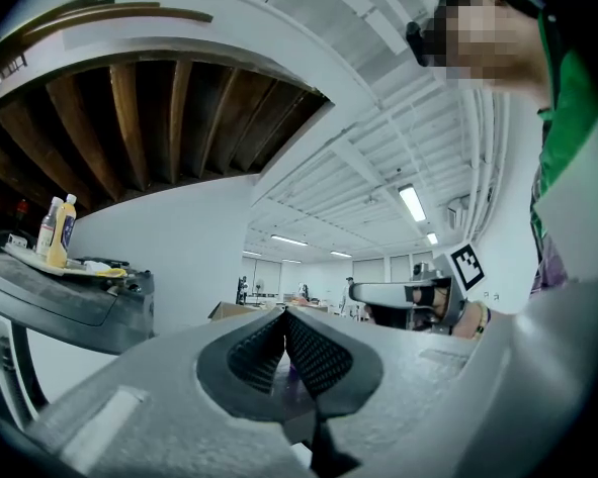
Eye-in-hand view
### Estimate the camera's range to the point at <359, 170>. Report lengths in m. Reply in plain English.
The distance from the camera to the point at <359, 170> is 1.58 m.

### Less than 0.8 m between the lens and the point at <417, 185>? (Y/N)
N

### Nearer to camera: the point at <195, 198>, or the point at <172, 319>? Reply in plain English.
Between the point at <195, 198> and the point at <172, 319>, the lens is nearest to the point at <172, 319>.

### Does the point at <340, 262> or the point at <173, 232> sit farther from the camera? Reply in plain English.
Measured from the camera, the farther of the point at <340, 262> and the point at <173, 232> is the point at <340, 262>.

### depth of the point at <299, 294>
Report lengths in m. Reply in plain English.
The estimated depth of the point at <299, 294> from the camera is 4.79 m.

